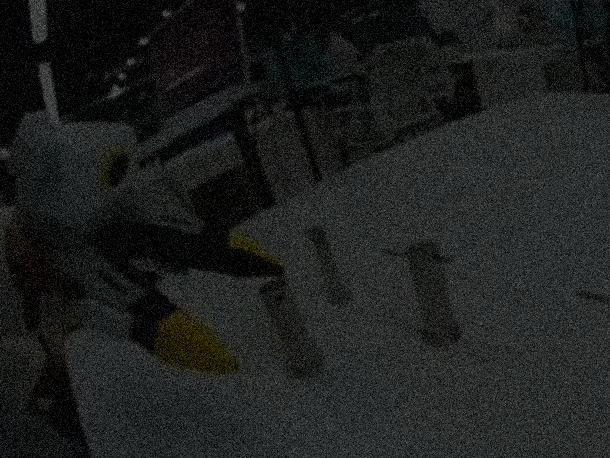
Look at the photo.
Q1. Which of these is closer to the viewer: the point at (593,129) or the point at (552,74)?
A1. the point at (593,129)

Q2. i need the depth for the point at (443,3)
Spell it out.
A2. five hundred twenty-seven centimetres

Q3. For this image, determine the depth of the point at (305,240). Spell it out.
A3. fifty-four centimetres

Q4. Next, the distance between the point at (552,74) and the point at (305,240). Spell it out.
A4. three hundred seventy-two centimetres

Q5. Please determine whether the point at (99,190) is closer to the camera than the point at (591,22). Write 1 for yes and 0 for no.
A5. 1

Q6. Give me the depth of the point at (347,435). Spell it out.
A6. twenty-three centimetres

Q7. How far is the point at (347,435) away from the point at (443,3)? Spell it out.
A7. six hundred twelve centimetres

